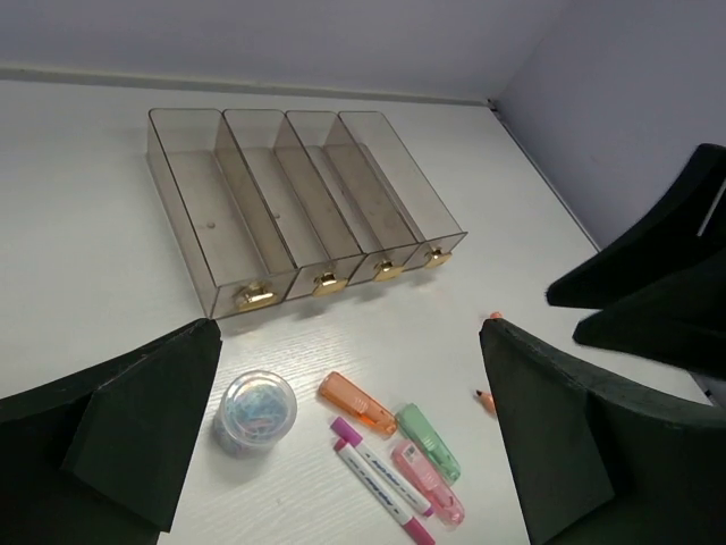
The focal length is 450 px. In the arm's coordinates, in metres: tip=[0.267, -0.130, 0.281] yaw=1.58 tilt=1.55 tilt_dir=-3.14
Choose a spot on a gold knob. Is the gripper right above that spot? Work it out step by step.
Gold knob: pixel (329, 284)
Spot straight below the gripper: (226, 493)
Error right in the picture ≈ 0.063 m
Error up in the picture ≈ 0.195 m
Picture right, in the arm's axes = (cos(yaw), sin(yaw)) = (cos(1.58), sin(1.58)) = (-0.009, 1.000)
Picture up, in the arm's axes = (-sin(yaw), cos(yaw)) = (-1.000, -0.009)
Move = error right * picture right + error up * picture up = 0.063 * (-0.009, 1.000) + 0.195 * (-1.000, -0.009) = (-0.196, 0.061) m
New position = tip + move = (0.267, -0.130) + (-0.196, 0.061) = (0.071, -0.069) m
Length of the move = sqrt((-0.196)^2 + 0.061^2) = 0.205 m
Lined up (within 0.02 m)? 0.205 >= 0.02, so no
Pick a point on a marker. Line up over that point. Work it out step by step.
Marker: pixel (344, 430)
Spot straight below the gripper: (226, 493)
Error right in the picture ≈ 0.096 m
Error up in the picture ≈ 0.060 m
Picture right, in the arm's axes = (cos(yaw), sin(yaw)) = (cos(1.58), sin(1.58)) = (-0.009, 1.000)
Picture up, in the arm's axes = (-sin(yaw), cos(yaw)) = (-1.000, -0.009)
Move = error right * picture right + error up * picture up = 0.096 * (-0.009, 1.000) + 0.060 * (-1.000, -0.009) = (-0.061, 0.095) m
New position = tip + move = (0.267, -0.130) + (-0.061, 0.095) = (0.206, -0.035) m
Length of the move = sqrt((-0.061)^2 + 0.095^2) = 0.113 m
Lined up before moving (within 0.02 m)? 0.113 >= 0.02, so no
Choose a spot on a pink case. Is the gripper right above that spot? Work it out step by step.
Pink case: pixel (410, 460)
Spot straight below the gripper: (226, 493)
Error right in the picture ≈ 0.161 m
Error up in the picture ≈ 0.041 m
Picture right, in the arm's axes = (cos(yaw), sin(yaw)) = (cos(1.58), sin(1.58)) = (-0.009, 1.000)
Picture up, in the arm's axes = (-sin(yaw), cos(yaw)) = (-1.000, -0.009)
Move = error right * picture right + error up * picture up = 0.161 * (-0.009, 1.000) + 0.041 * (-1.000, -0.009) = (-0.042, 0.161) m
New position = tip + move = (0.267, -0.130) + (-0.042, 0.161) = (0.225, 0.031) m
Length of the move = sqrt((-0.042)^2 + 0.161^2) = 0.166 m
Lined up (within 0.02 m)? 0.166 >= 0.02, so no
